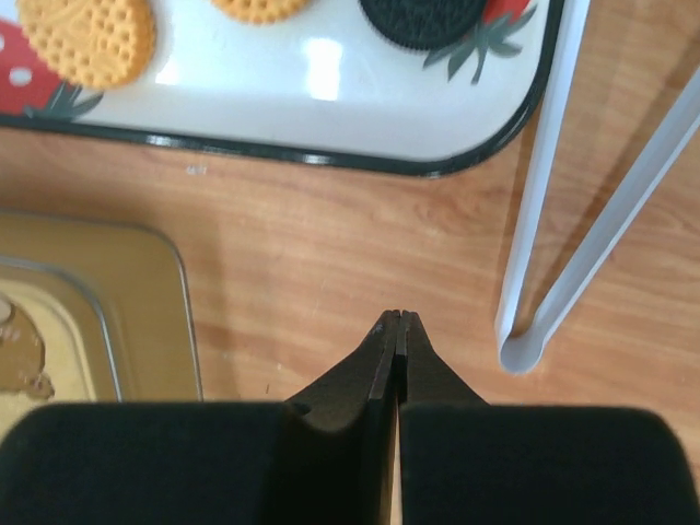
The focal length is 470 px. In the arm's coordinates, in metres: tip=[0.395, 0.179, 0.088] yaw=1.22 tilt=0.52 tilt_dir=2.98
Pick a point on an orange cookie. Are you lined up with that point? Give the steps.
Orange cookie: at (86, 38)
Where the gripper would land: (422, 252)
Error right in the picture: about -0.128 m
Error up in the picture: about 0.087 m
Picture right, in the arm's axes = (cos(yaw), sin(yaw)) = (cos(1.22), sin(1.22)) = (0.344, 0.939)
Picture up, in the arm's axes = (-sin(yaw), cos(yaw)) = (-0.939, 0.344)
Move = error right * picture right + error up * picture up = -0.128 * (0.344, 0.939) + 0.087 * (-0.939, 0.344) = (-0.126, -0.090) m
Goal = tip + move = (0.395, 0.179) + (-0.126, -0.090) = (0.269, 0.089) m
Distance to move = sqrt((-0.126)^2 + (-0.090)^2) = 0.155 m
Lined up (within 0.02 m)? 0.155 >= 0.02, so no
